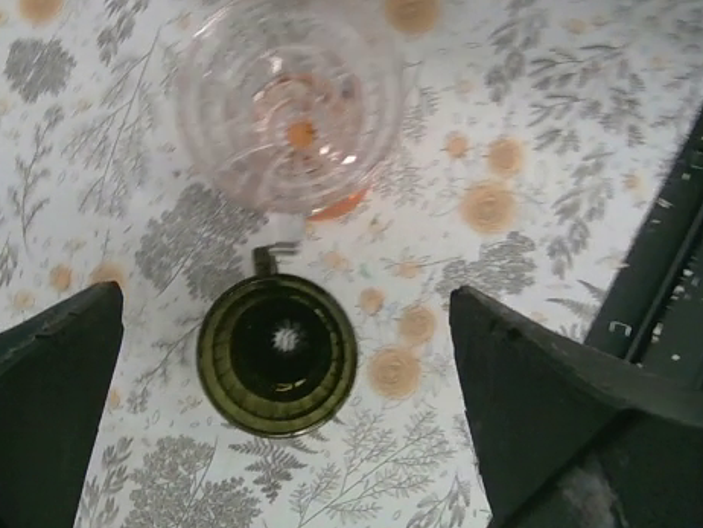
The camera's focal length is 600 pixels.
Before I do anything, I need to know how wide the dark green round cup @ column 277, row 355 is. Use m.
0.104
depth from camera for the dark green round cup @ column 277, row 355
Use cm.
46.0
